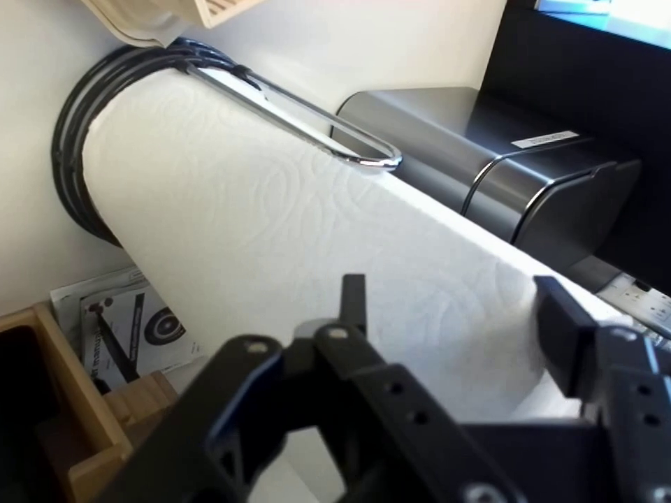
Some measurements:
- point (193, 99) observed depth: 11.5 inches
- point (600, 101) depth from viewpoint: 21.2 inches
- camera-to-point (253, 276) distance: 8.4 inches
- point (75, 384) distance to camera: 13.6 inches
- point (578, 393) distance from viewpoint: 5.1 inches
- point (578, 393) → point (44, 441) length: 16.2 inches
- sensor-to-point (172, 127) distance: 10.9 inches
